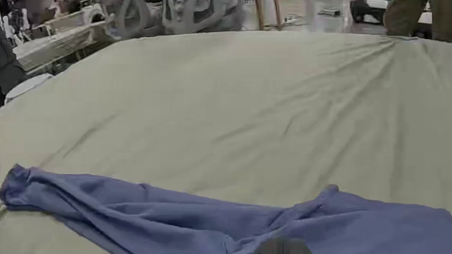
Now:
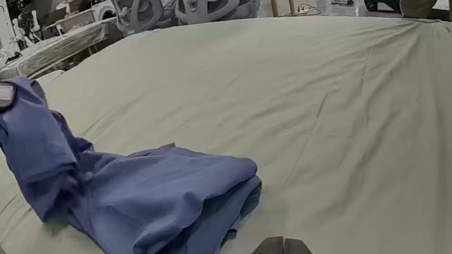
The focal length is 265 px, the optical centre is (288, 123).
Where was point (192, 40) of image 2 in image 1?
[175, 52]
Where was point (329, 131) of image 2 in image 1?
[291, 153]
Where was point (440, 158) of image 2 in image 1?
[394, 182]
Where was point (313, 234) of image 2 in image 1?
hidden
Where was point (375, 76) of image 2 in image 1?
[344, 98]
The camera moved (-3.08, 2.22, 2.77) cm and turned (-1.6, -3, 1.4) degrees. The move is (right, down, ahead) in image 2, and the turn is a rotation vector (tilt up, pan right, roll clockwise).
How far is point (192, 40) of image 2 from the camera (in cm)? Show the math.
In image 1: (175, 52)
Lens distortion: too large to triangulate
Depth ≈ 91.5 cm
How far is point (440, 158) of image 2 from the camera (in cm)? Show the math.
In image 1: (394, 182)
Lens distortion: too large to triangulate
Depth ≈ 29.3 cm
